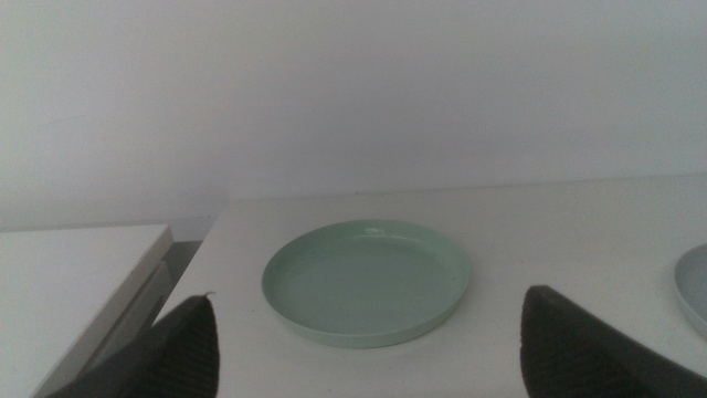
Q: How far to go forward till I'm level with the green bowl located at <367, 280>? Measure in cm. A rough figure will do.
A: Approximately 30 cm.
